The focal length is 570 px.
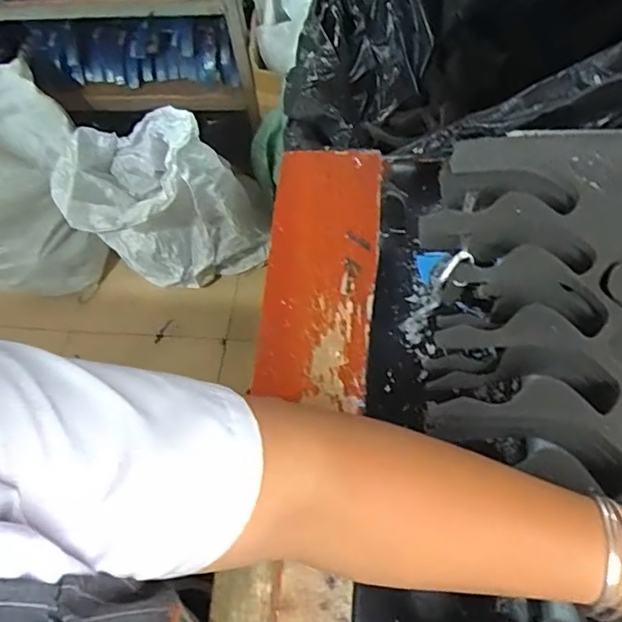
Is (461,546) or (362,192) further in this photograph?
(362,192)

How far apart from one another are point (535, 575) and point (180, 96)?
1.389 m

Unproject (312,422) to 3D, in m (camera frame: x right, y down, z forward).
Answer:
(0.001, 0.064, 0.328)

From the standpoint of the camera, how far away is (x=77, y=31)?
52.63 inches

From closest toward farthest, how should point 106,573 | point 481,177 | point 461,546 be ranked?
point 106,573, point 461,546, point 481,177

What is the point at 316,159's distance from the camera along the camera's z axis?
641 mm

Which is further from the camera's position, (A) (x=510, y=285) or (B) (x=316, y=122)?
(B) (x=316, y=122)

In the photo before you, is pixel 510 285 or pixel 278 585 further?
pixel 510 285

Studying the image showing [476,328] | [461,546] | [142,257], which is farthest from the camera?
[142,257]

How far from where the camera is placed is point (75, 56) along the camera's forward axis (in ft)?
4.655

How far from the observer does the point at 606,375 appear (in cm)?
42.1

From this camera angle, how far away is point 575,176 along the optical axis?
508 millimetres

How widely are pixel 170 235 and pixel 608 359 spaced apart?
138.2 centimetres

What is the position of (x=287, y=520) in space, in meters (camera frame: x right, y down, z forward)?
(-0.012, 0.112, 0.306)

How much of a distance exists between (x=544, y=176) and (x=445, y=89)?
598mm

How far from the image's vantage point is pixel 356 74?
0.978 meters

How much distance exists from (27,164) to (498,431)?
131.4cm

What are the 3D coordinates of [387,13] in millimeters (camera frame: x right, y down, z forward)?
(124, -480, 927)

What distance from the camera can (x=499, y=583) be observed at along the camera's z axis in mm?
316

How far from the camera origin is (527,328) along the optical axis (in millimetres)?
451

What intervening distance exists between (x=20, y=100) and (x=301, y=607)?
1.299 metres

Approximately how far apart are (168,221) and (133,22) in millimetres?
508

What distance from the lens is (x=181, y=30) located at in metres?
1.380
